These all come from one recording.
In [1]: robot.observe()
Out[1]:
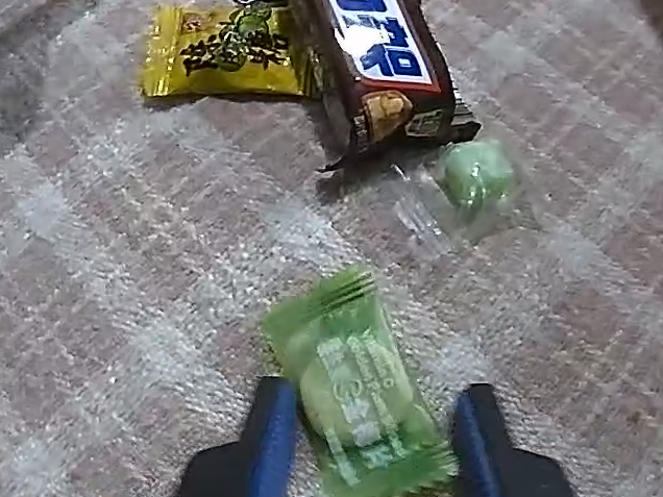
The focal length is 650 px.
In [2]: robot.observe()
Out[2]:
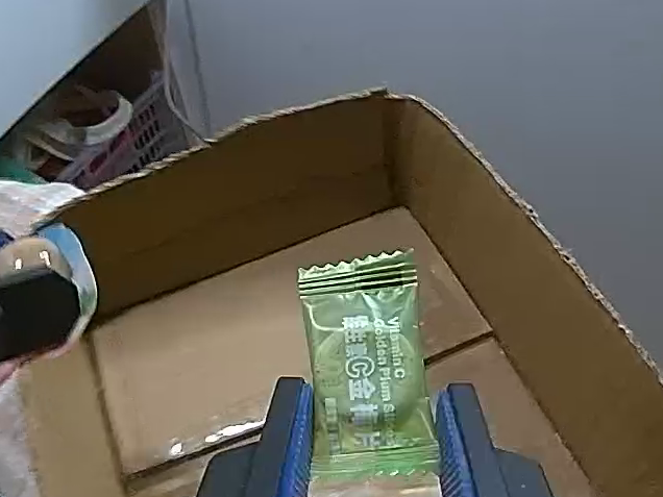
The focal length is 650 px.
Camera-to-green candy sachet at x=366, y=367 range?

12.3 cm

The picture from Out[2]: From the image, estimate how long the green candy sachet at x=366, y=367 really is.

4.4 cm

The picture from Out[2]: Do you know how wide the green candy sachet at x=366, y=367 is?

2.2 cm

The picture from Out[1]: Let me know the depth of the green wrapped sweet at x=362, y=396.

12.2 cm

